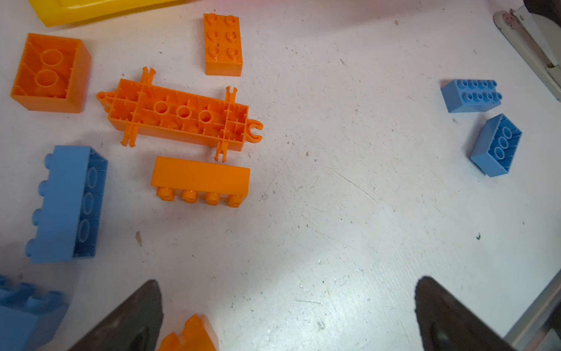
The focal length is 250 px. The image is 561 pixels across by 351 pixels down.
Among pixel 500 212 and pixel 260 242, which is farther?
pixel 500 212

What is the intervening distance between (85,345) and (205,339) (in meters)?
0.099

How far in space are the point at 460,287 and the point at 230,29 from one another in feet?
1.019

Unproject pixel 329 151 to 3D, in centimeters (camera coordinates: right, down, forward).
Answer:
(4.7, -2.3, 24.3)

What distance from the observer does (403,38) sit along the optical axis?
305mm

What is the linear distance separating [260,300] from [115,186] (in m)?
0.133

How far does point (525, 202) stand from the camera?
0.964ft

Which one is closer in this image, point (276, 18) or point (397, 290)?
point (397, 290)

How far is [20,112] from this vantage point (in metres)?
0.185

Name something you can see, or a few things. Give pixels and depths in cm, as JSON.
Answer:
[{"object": "small orange brick", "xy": [186, 348], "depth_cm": 15.6}, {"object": "stapler", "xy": [541, 45], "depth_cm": 34.6}, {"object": "jagged orange assembly", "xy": [181, 116], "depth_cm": 20.1}]

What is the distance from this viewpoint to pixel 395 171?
257 mm

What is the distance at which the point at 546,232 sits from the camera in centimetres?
29.2

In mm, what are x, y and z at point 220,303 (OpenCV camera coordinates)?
(-43, 84, 193)

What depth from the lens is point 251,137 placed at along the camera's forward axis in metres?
0.209

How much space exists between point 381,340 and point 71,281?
229 millimetres

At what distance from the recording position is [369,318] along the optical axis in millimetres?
219

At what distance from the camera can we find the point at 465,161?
0.284 metres

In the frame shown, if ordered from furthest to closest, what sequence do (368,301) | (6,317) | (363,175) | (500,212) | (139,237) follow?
(500,212) → (363,175) → (368,301) → (139,237) → (6,317)
